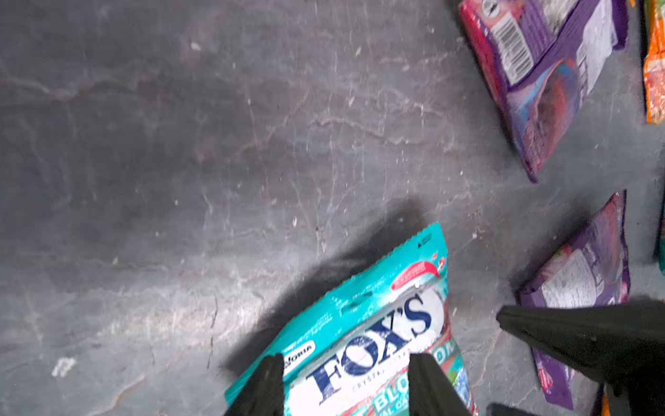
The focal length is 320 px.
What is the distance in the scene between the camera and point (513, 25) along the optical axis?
18.0 centimetres

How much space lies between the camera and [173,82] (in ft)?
0.430

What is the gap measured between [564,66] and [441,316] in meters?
0.173

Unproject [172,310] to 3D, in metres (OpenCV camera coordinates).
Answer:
(-0.071, 0.043, 0.146)

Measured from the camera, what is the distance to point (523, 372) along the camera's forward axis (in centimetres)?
29.3

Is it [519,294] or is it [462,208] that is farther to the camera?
[519,294]

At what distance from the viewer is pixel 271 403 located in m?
0.084

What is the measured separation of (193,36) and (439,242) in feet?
0.519

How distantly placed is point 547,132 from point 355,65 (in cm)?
14.7

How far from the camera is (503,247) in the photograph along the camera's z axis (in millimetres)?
250

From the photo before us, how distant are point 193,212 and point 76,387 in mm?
79

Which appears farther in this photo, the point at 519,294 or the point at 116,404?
the point at 519,294

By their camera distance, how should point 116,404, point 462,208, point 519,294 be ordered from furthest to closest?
point 519,294
point 462,208
point 116,404

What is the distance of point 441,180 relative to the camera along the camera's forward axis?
208 mm

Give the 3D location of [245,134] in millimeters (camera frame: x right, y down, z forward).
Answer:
(-40, -32, 147)

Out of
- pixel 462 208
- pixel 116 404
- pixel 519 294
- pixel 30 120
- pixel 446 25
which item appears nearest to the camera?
pixel 30 120

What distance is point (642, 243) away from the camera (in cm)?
37.7

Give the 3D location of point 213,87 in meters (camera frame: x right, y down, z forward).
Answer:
(-0.052, -0.049, 0.138)

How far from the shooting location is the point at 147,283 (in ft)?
0.458

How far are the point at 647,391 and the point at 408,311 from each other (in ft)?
0.449

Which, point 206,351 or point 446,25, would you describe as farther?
point 446,25

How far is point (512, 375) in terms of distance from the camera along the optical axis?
11.21 inches

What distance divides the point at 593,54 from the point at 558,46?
0.053m
